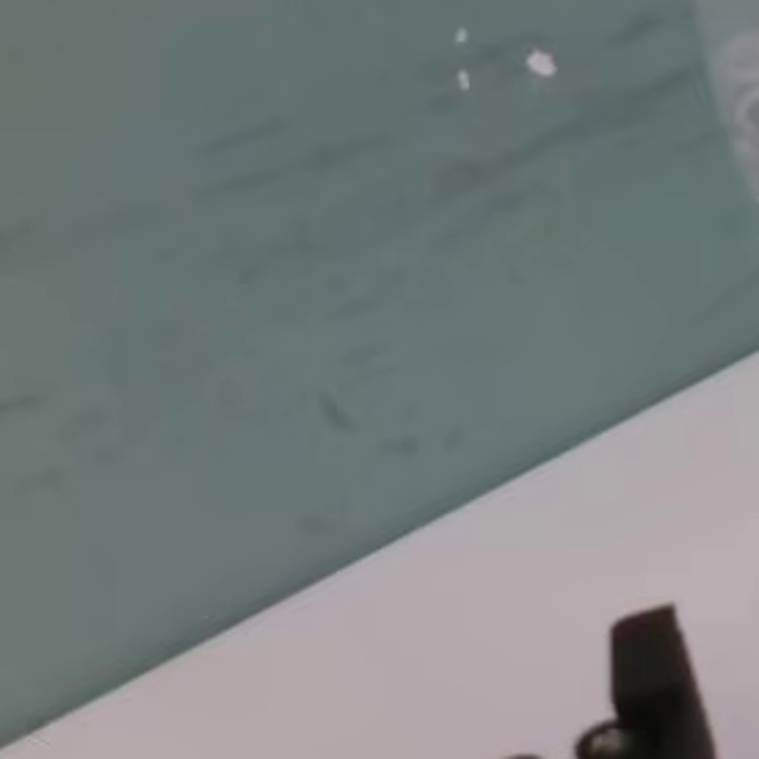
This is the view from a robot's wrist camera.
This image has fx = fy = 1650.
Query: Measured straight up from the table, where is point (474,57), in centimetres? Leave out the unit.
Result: 13.3
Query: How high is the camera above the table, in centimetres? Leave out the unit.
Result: 20.4
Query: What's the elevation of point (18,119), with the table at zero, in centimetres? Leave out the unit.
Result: 16.7
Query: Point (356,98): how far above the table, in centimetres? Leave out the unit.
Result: 13.5
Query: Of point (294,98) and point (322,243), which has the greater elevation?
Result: point (294,98)
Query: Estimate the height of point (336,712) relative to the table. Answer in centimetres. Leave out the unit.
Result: 0.0
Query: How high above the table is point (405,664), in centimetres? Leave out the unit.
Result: 0.0
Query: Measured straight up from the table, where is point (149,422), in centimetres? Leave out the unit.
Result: 7.0
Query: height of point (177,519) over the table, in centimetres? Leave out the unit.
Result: 3.8
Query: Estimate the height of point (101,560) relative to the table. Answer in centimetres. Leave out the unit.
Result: 3.7
